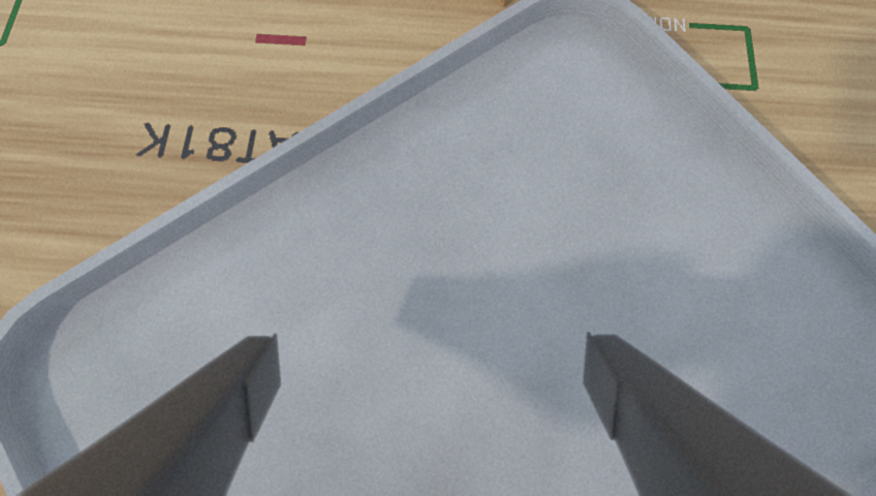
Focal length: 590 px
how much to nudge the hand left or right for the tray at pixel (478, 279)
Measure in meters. right 0.013 meters
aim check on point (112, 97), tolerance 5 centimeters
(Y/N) N
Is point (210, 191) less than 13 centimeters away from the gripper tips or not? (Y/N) Y
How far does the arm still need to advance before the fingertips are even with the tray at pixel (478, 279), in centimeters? roughly 4.6 centimeters
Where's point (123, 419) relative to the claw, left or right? left
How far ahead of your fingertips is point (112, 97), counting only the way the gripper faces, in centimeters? roughly 8.5 centimeters
